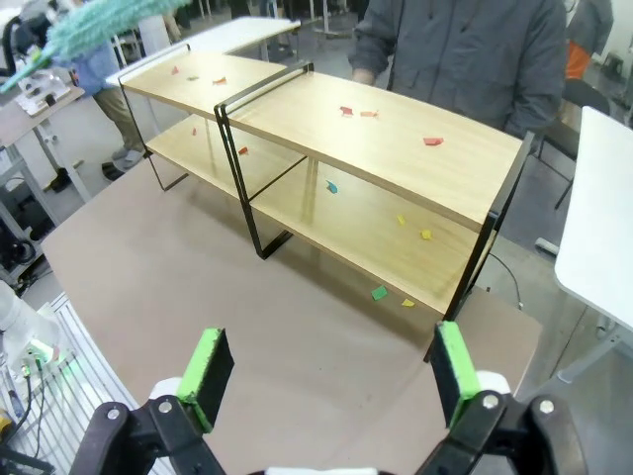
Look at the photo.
Of the two, the surface at x=187, y=219 and the surface at x=97, y=174, the one nearest the camera is the surface at x=187, y=219.
The vector from the surface at x=260, y=332 to the surface at x=97, y=174 has a length of 257.4 centimeters.
The estimated depth of the surface at x=260, y=332 from the camera is 64.5 centimeters.
The distance between the camera and the surface at x=538, y=180 comes out to 202.5 centimeters.
